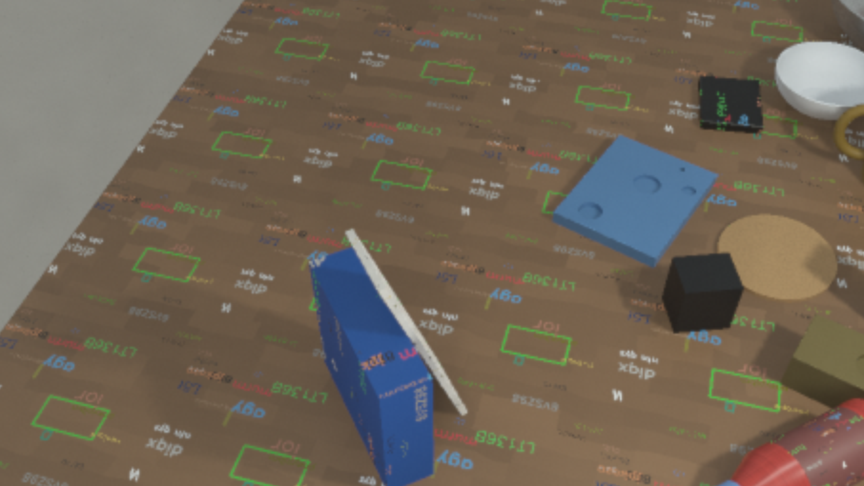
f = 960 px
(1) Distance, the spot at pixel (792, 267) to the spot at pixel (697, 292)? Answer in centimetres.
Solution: 12.5
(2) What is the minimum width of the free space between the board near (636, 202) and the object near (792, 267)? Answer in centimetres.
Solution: 3.1
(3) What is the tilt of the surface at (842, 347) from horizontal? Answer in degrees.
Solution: 0
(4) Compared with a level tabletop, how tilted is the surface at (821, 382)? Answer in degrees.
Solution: 89
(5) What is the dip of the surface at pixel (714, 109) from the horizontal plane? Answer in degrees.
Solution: 0
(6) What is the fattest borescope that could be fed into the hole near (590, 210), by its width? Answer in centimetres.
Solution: 2.1
